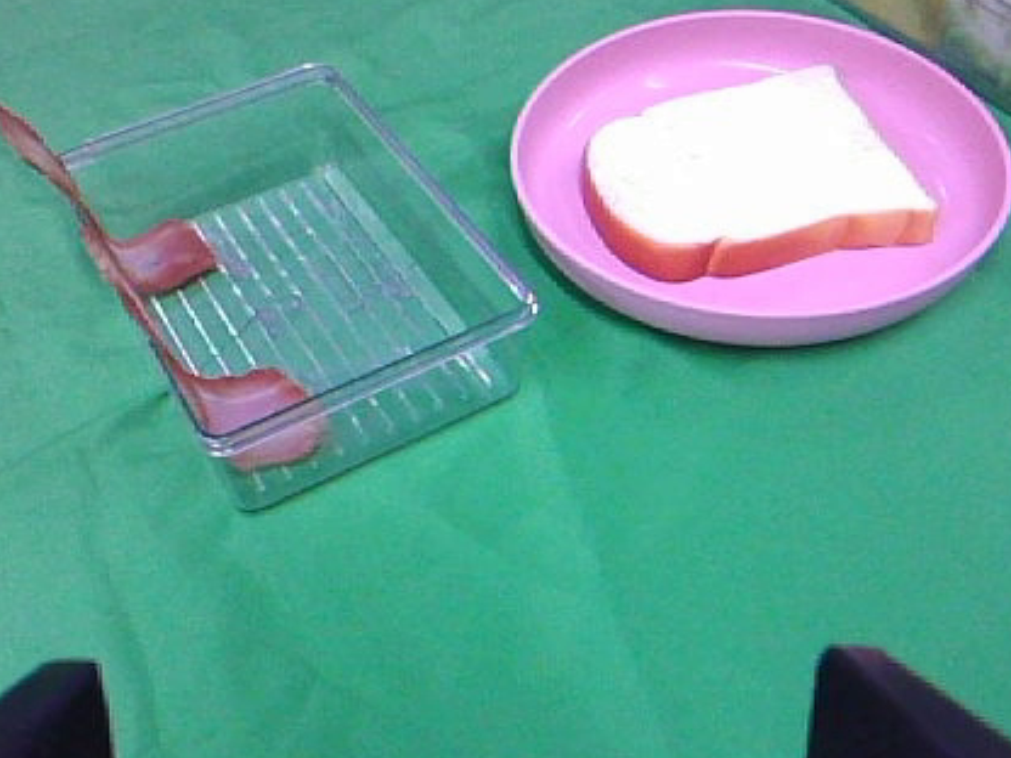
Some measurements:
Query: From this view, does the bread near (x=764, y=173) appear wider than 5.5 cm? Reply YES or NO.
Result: YES
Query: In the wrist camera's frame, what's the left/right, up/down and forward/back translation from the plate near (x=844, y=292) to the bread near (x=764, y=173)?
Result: left: 2.9 cm, up: 5.3 cm and forward: 1.8 cm
